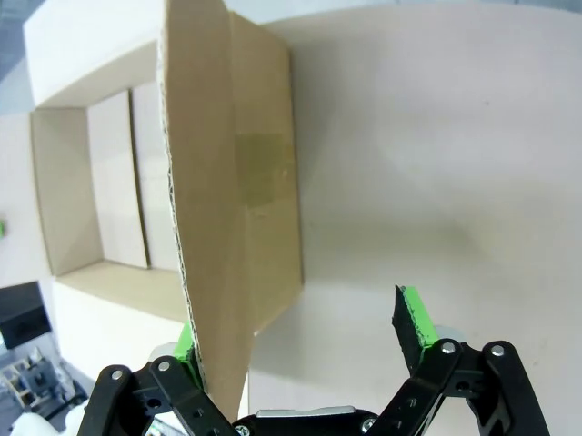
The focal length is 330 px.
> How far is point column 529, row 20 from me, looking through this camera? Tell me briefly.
Maybe 7.8 in.
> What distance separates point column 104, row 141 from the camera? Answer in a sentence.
The camera is 16.5 in from point column 104, row 141.
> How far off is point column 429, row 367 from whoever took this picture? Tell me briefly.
Around 3.5 in.
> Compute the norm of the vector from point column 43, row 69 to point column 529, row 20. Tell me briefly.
Best guess: 20.9 in.
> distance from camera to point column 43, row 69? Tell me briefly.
Maybe 11.8 in.
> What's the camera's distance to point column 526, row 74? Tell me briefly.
Maybe 8.4 in.
